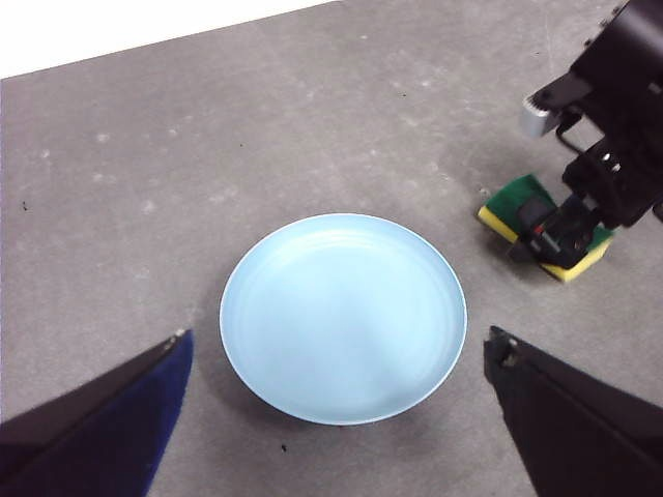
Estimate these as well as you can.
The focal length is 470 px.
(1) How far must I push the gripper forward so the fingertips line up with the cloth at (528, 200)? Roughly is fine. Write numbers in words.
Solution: two hundred seventy-nine millimetres
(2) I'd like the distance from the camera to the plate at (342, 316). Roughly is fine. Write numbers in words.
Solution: four hundred one millimetres
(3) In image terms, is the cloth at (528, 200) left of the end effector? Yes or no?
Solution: no
